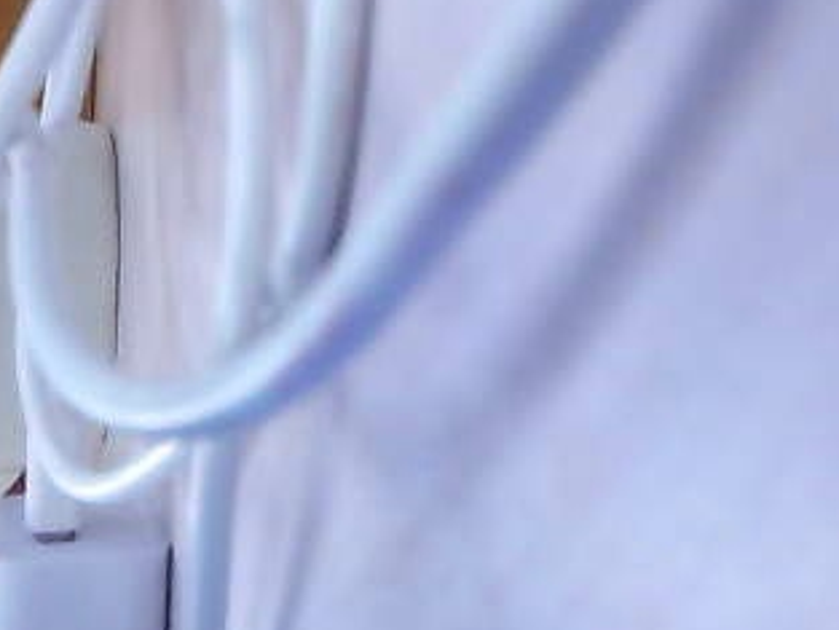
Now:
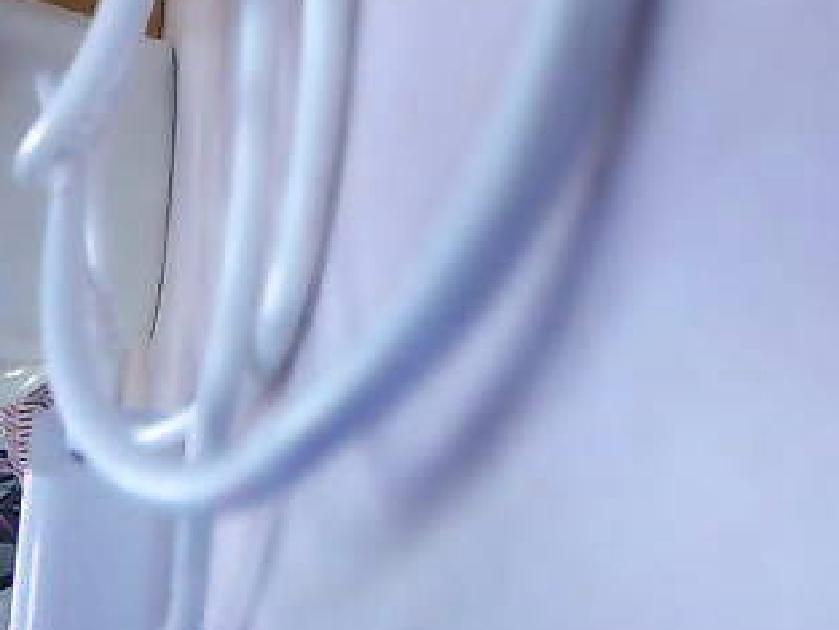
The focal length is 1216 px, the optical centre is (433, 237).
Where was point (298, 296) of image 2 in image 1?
[322, 229]
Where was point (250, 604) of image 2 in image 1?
out of view
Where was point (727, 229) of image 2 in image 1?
out of view
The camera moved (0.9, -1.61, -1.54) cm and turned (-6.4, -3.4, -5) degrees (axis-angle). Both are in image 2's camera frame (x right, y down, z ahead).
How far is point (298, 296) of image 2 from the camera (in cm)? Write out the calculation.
In image 1: (322, 229)
Lens distortion: small
Corrected for the turn = (322, 229) rotated by (6.4, 3.4, 5) degrees = (401, 86)
Disparity in y = 86 - 296 = -210 px
Pixels from centre = 86 - 237 = -151 px
Depth = (focal length * move down - pixels from centre * move ahead) / disparity = (1216 * (-1.61) - (-151) * (-1.54)) / (-210) = (-1957.76 - 232.54) / (-210) = -2190.3 / (-210) = 10.4 cm
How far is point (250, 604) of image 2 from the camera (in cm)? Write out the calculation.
In image 1: out of view, so can't triangulate
Depth by eye: about 12.5 cm
